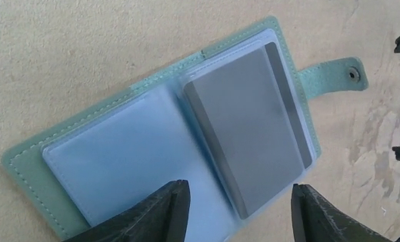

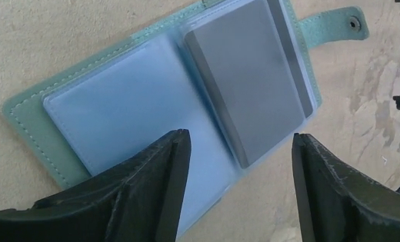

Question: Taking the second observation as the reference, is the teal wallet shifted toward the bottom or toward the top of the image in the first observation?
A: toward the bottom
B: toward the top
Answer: A

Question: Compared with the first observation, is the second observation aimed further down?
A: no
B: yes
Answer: B

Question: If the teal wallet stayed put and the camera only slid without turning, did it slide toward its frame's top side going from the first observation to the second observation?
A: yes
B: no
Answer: B

